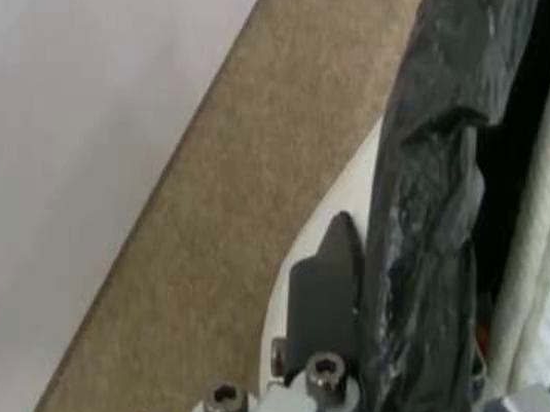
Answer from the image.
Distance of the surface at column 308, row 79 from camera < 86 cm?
Yep.
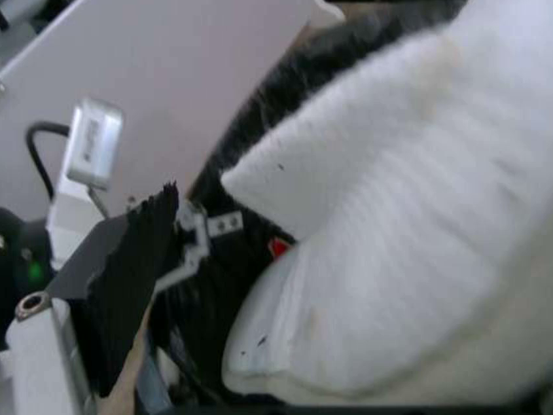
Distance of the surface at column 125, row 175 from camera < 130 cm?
Yep.
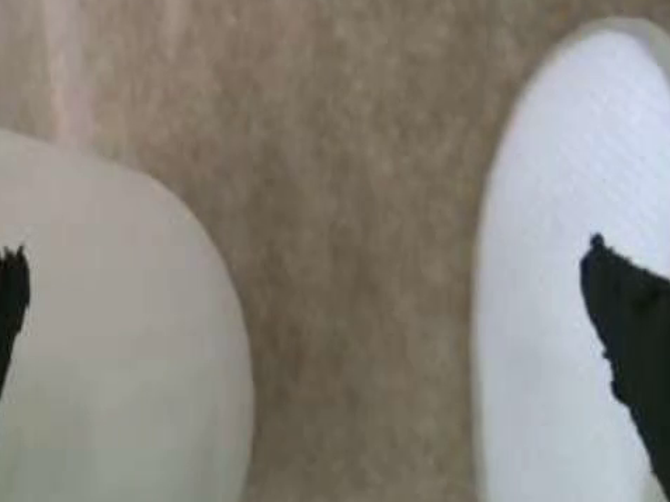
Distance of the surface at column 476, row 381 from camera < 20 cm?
Nope.
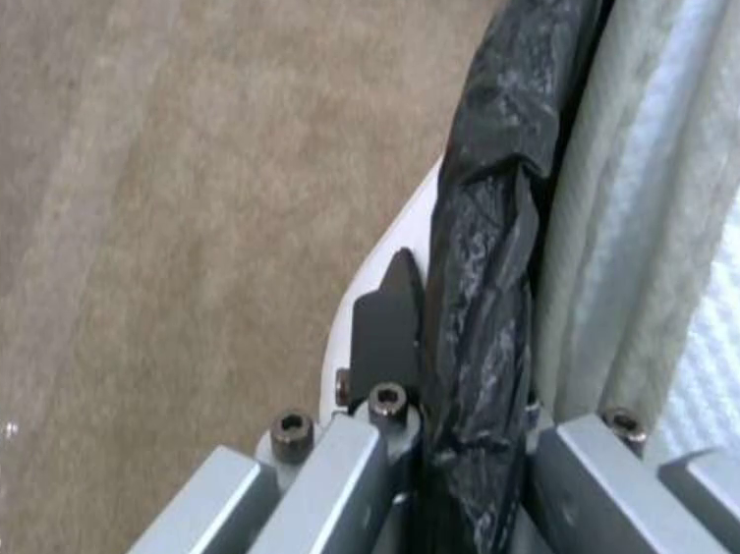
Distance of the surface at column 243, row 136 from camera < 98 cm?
Yep.
